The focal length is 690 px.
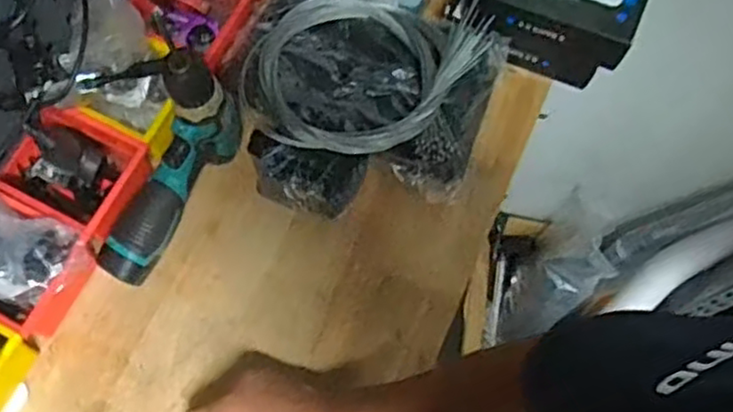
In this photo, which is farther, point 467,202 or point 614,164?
point 614,164

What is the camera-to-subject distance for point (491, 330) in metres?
1.299

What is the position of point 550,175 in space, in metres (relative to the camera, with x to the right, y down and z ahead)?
(0.291, -0.048, 1.159)

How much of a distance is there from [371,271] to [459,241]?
0.091m

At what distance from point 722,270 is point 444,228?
55.1 cm

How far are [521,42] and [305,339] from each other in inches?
14.65

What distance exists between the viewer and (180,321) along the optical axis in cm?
65.3

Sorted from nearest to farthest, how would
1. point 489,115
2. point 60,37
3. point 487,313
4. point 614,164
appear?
point 60,37 < point 489,115 < point 614,164 < point 487,313

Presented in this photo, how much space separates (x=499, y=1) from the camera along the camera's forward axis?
2.331 ft

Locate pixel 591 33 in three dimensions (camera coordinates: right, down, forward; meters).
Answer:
(0.210, -0.163, 0.688)

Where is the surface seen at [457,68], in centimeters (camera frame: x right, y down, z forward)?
(8.4, -12.9, 66.9)

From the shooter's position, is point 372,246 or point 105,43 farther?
point 372,246

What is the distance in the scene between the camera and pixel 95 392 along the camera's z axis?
61.7 cm

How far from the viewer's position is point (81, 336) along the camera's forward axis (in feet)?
2.092

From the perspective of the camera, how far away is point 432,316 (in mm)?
674

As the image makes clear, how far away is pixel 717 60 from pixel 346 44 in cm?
47.1

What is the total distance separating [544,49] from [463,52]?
0.102 metres

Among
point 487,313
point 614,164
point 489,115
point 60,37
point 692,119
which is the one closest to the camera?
point 60,37

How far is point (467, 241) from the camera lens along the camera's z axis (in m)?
0.695

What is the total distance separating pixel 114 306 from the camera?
65.3cm

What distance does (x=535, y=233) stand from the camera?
125.6 cm

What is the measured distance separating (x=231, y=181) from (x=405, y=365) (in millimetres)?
248

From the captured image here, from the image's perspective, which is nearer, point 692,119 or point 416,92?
point 416,92
